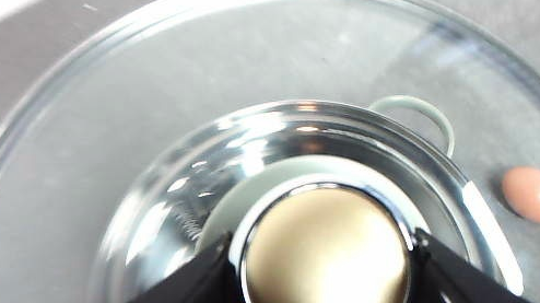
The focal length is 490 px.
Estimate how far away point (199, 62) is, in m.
0.55
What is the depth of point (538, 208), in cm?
43.6
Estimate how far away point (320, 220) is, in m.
0.11
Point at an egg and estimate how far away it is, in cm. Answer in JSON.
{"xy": [536, 195], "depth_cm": 43.5}
